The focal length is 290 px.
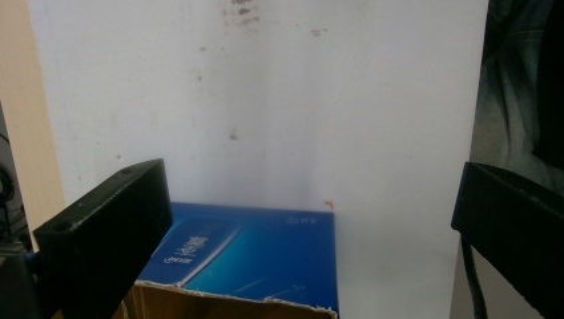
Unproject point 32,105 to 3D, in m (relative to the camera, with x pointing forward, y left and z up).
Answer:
(0.377, 0.329, 0.071)

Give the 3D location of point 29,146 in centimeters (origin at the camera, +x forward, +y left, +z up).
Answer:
(39.6, 34.9, 1.8)

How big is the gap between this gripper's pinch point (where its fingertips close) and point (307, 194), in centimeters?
22.8

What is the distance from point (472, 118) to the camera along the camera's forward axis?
0.968ft

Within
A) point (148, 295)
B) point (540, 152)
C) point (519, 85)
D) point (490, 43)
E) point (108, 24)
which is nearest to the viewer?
point (148, 295)

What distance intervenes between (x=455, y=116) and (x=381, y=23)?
0.122 metres

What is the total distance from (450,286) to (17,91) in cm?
59.7

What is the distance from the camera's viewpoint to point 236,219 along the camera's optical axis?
31.3 cm

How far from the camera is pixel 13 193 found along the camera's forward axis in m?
1.286

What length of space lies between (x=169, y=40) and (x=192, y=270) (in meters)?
0.250

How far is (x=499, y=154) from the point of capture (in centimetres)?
38.1

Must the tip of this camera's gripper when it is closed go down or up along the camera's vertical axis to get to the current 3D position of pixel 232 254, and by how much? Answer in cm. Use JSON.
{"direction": "down", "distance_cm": 7.2}

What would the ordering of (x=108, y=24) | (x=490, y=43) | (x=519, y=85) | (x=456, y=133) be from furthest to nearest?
(x=490, y=43) > (x=519, y=85) > (x=108, y=24) > (x=456, y=133)

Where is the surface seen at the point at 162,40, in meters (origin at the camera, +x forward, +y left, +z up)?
(0.325, 0.135, 0.135)

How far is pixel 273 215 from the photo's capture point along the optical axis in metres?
0.326

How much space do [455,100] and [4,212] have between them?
1.788 m

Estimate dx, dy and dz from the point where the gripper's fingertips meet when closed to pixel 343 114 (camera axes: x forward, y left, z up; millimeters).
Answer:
(199, -57, 56)

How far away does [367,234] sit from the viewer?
1.107 ft

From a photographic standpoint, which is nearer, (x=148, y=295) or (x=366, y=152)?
(x=148, y=295)

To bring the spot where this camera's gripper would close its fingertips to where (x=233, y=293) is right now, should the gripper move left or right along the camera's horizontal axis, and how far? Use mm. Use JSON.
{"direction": "left", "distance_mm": 42}

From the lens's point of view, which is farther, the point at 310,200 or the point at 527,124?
the point at 527,124

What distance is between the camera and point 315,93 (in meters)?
0.312

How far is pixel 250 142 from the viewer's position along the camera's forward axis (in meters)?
0.335

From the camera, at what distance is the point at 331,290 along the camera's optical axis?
19.8cm

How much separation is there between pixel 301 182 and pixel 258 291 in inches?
6.28

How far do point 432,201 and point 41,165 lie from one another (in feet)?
1.670

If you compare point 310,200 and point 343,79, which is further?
point 310,200
